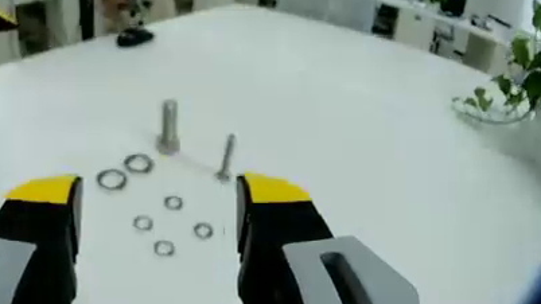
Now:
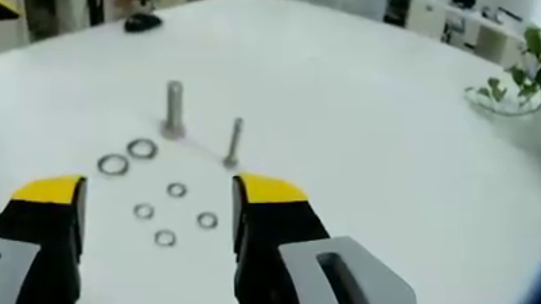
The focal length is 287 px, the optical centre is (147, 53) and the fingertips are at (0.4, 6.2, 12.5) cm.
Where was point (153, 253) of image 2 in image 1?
[152, 262]
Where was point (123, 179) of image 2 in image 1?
[121, 193]
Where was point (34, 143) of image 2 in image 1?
[32, 157]
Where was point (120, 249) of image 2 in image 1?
[120, 259]
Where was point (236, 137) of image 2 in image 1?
[228, 152]
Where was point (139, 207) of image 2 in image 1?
[138, 219]
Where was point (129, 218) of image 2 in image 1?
[129, 230]
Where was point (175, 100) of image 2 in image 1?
[170, 117]
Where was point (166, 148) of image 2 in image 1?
[161, 163]
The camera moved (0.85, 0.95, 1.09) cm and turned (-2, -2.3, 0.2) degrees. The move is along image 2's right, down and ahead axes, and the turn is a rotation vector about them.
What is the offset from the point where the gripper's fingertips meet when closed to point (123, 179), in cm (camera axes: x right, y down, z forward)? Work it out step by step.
Match in image 1: (121, 193)
Lens distortion: large, but it mostly cancels out here
With the camera's turn undone = (121, 193) rotated by (2, 2.3, -0.2) degrees = (133, 181)
Shift in x = 133 − 123 = 10 px
Pixels from centre = 133 − 147 = -14 px
Depth = (focal length × move right − pixels from centre × move ahead) ÷ shift = (287 × 0.85 − (-14) × 1.09) ÷ 10 = (243.95 − (-15.26)) ÷ 10 = 259.21 ÷ 10 = 25.9 cm
Right of the camera ≈ -2.4 cm
Down from the camera ≈ 12.3 cm
From the fingertips = (right, down, depth) − fingertips = (-2.4, 12.3, 25.9) − (0.4, 6.2, 12.5) = (-2.8, 6.1, 13.4) cm
Between the fingers? no
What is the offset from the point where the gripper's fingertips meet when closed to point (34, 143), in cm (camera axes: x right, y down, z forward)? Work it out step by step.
Match in image 1: (32, 157)
Lens distortion: too large to triangulate
Estimated depth ≈ 31.4 cm
Right of the camera ≈ -13.7 cm
Down from the camera ≈ 10.8 cm
From the fingertips = (right, down, depth) − fingertips = (-13.7, 10.8, 31.4) − (0.4, 6.2, 12.5) = (-14.1, 4.6, 18.9) cm
Between the fingers? no
